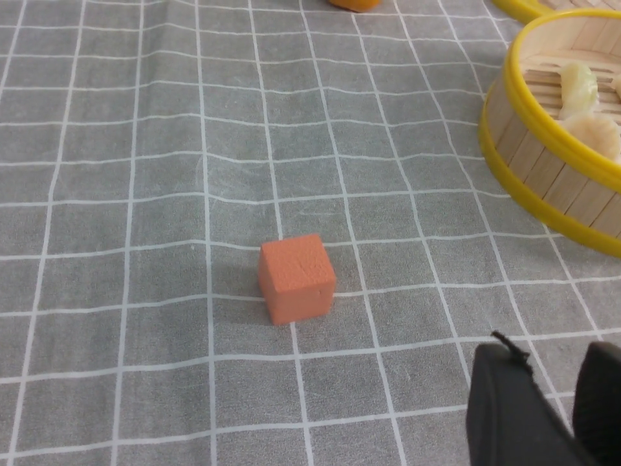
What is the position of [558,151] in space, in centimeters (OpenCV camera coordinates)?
(16.0, -5.2, 37.6)

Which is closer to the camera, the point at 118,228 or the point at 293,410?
the point at 293,410

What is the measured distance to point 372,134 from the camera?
0.45m

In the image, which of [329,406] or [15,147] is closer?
[329,406]

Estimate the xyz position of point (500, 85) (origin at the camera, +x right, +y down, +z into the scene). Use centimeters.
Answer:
(14.2, -11.0, 43.6)

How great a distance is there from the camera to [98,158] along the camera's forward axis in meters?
0.40

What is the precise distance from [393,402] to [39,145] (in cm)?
28.6

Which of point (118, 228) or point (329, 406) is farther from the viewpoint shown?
point (118, 228)

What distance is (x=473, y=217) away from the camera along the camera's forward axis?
41.1 cm

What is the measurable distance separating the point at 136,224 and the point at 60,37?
20.7cm

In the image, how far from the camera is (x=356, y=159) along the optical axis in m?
0.43

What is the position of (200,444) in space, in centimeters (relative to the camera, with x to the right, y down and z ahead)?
(-5.4, 10.4, 28.8)

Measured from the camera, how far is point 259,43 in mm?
507

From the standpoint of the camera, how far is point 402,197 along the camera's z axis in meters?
0.41

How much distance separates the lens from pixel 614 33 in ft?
1.63

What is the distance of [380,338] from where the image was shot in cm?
33.9

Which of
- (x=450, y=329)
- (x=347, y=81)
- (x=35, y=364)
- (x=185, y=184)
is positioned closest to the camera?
(x=35, y=364)

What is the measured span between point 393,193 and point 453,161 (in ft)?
0.21

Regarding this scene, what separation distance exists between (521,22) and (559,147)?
268 millimetres

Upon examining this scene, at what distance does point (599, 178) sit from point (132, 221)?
0.29 meters

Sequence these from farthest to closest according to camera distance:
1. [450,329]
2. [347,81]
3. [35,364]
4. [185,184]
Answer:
[347,81]
[185,184]
[450,329]
[35,364]

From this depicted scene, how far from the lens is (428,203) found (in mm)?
413

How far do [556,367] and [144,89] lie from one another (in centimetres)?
34.8
